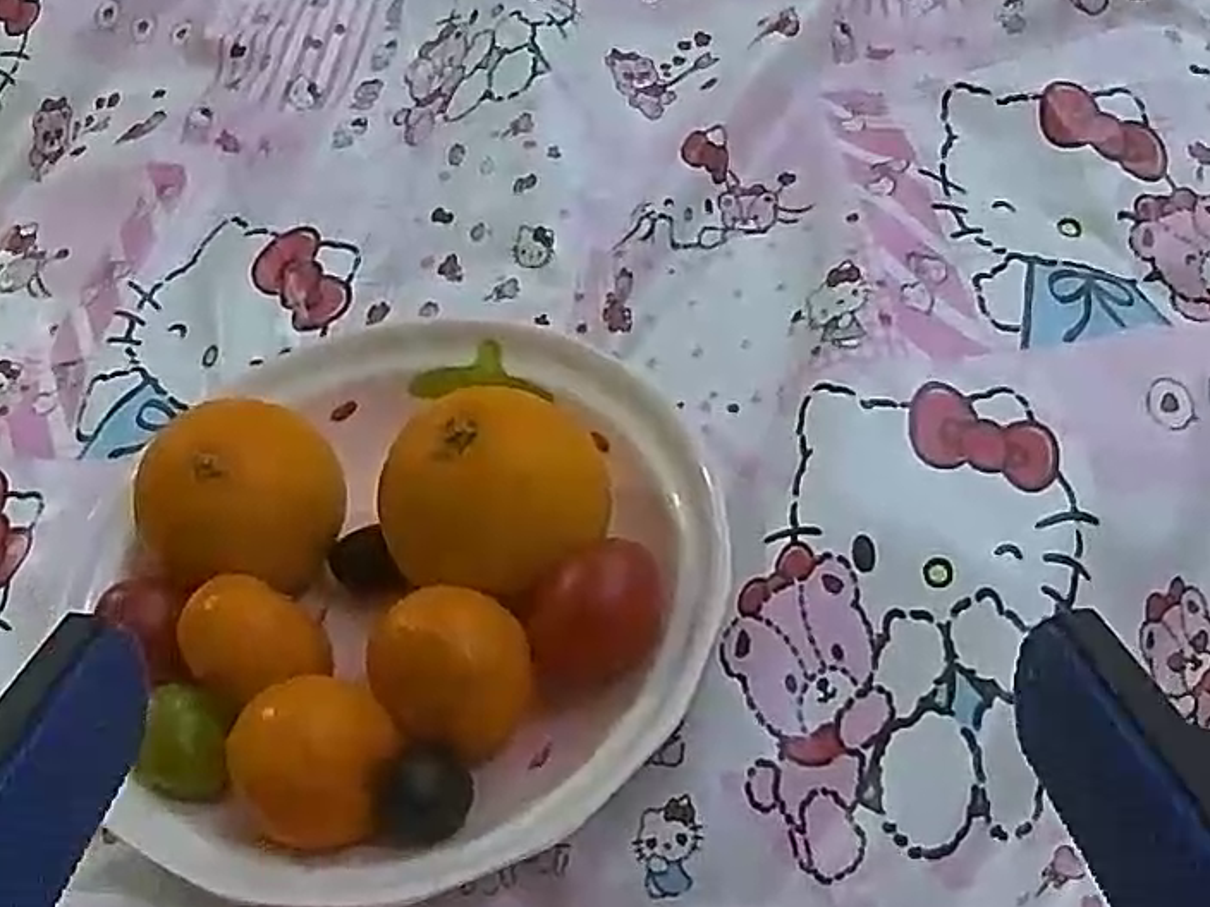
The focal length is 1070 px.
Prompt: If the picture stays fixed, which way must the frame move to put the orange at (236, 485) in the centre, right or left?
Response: left

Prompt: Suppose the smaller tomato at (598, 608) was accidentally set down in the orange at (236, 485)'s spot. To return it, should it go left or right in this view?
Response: right

